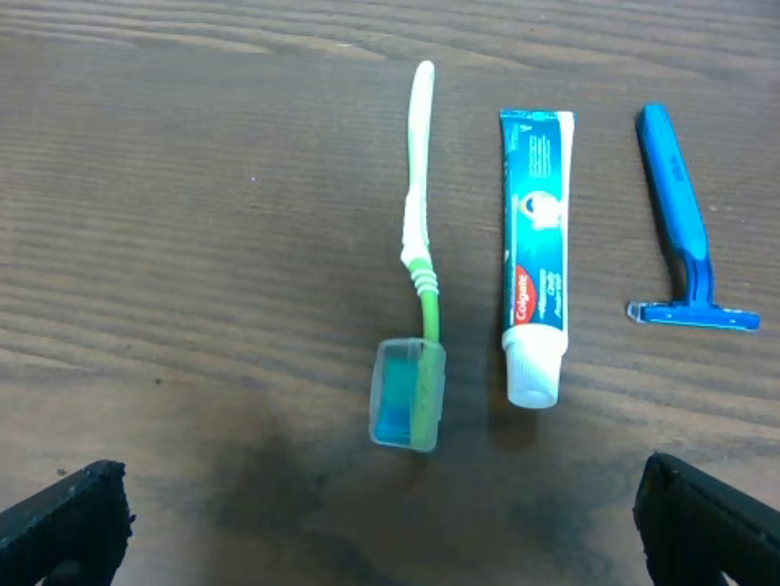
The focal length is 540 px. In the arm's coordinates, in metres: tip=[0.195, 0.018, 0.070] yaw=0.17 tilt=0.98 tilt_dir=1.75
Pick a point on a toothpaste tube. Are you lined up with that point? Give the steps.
Toothpaste tube: at (537, 130)
Where the gripper would land if it went straight down: (367, 536)
Offset right in the picture ≈ 0.072 m
Offset up in the picture ≈ 0.162 m
Picture right, in the arm's axes = (cos(yaw), sin(yaw)) = (cos(0.17), sin(0.17)) = (0.986, 0.169)
Picture up, in the arm's axes = (-sin(yaw), cos(yaw)) = (-0.169, 0.986)
Move = offset right * picture right + offset up * picture up = 0.072 * (0.986, 0.169) + 0.162 * (-0.169, 0.986) = (0.044, 0.172) m
New position = tip + move = (0.195, 0.018) + (0.044, 0.172) = (0.239, 0.190) m
Length of the move = sqrt(0.044^2 + 0.172^2) = 0.178 m
Lined up (within 0.02 m)? 0.178 >= 0.02, so no
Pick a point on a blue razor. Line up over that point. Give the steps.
Blue razor: at (693, 311)
Where the gripper would land if it went straight down: (367, 536)
Offset right in the picture ≈ 0.117 m
Offset up in the picture ≈ 0.075 m
Picture right, in the arm's axes = (cos(yaw), sin(yaw)) = (cos(0.17), sin(0.17)) = (0.986, 0.169)
Picture up, in the arm's axes = (-sin(yaw), cos(yaw)) = (-0.169, 0.986)
Move = offset right * picture right + offset up * picture up = 0.117 * (0.986, 0.169) + 0.075 * (-0.169, 0.986) = (0.103, 0.094) m
New position = tip + move = (0.195, 0.018) + (0.103, 0.094) = (0.298, 0.112) m
Length of the move = sqrt(0.103^2 + 0.094^2) = 0.139 m
Lined up before the move (within 0.02 m)? 0.139 >= 0.02, so no
